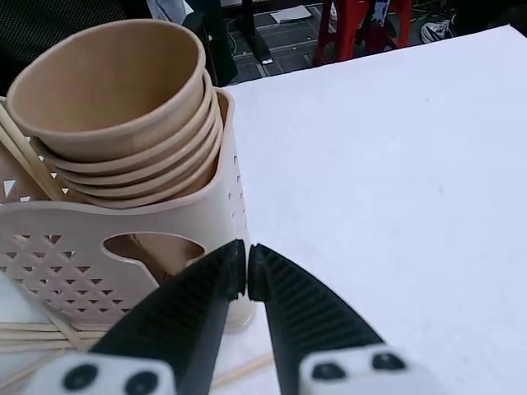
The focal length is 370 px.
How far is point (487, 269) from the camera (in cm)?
27.9
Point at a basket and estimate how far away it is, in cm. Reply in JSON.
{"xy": [83, 256], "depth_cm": 19.1}
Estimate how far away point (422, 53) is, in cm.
44.9
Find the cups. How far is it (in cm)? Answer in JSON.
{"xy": [108, 91], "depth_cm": 17.3}
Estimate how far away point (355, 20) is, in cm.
113.2
